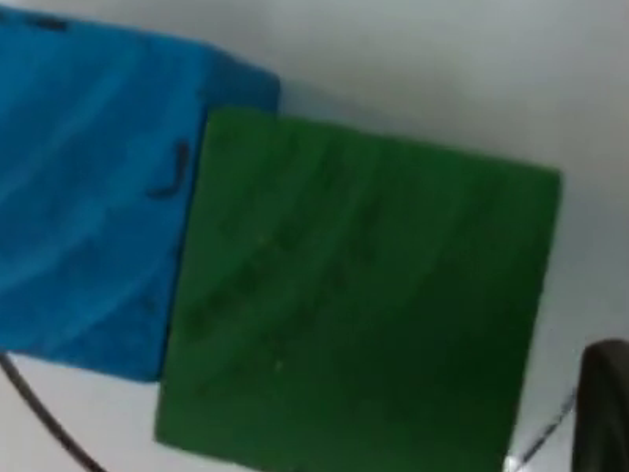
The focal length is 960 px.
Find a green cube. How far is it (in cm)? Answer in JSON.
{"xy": [362, 276], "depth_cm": 12.7}
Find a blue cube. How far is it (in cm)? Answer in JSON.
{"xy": [40, 139], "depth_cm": 13.7}
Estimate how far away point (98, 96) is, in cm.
13.6
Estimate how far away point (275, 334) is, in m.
0.129
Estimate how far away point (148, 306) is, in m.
0.133
